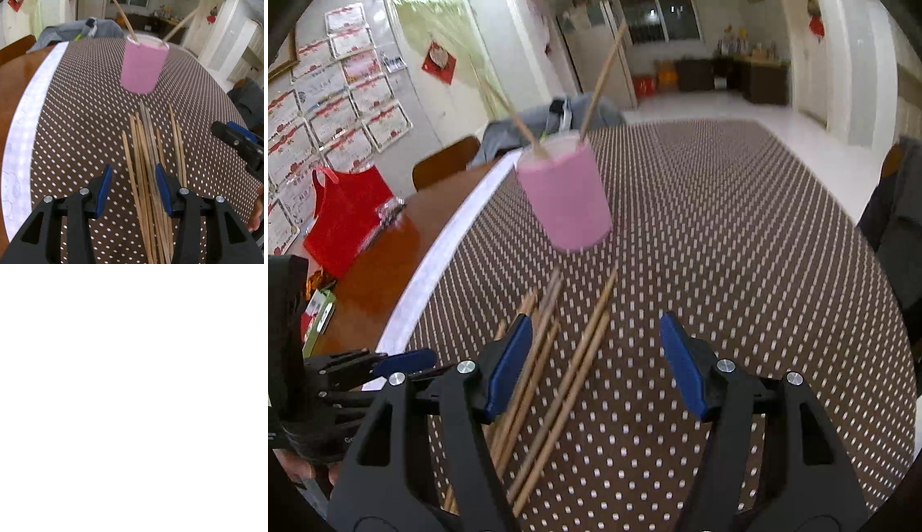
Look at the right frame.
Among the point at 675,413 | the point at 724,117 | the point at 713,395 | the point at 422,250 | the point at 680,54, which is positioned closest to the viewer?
the point at 713,395

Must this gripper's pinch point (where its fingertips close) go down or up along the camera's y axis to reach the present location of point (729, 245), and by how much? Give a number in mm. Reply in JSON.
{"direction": "up", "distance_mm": 45}

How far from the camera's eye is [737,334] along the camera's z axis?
16.7cm

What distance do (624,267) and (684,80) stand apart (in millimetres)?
4325

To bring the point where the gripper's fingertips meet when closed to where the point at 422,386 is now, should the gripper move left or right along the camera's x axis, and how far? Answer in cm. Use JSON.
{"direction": "left", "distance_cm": 6.2}

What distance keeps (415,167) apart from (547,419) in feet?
3.819

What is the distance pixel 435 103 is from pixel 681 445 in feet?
6.272

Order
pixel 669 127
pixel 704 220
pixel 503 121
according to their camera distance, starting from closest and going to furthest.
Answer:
pixel 704 220 < pixel 669 127 < pixel 503 121

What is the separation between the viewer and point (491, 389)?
0.066 meters

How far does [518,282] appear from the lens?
0.889 feet

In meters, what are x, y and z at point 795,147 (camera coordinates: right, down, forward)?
(1.767, -0.930, 1.555)

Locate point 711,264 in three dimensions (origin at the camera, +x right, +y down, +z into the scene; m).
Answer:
(0.110, 0.011, 0.219)

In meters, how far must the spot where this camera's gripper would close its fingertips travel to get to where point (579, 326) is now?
0.089

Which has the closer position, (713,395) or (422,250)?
(713,395)

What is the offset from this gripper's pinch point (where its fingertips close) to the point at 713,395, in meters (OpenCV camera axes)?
(0.036, 0.007, -0.066)

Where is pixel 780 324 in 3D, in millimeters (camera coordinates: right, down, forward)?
(150, 57, 157)

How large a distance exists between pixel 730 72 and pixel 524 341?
4550 mm

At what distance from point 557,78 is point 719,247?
8.416ft

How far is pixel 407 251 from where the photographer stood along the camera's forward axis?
1.390ft

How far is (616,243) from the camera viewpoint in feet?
0.900

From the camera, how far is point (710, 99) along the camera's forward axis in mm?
2850

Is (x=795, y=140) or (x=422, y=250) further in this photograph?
(x=795, y=140)

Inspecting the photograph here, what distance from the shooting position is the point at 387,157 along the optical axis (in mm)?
860

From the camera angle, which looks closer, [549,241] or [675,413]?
[675,413]

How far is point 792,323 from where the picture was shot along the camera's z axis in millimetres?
154

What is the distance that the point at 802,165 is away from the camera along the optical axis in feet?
0.961

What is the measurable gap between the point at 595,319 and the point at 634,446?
0.363 feet
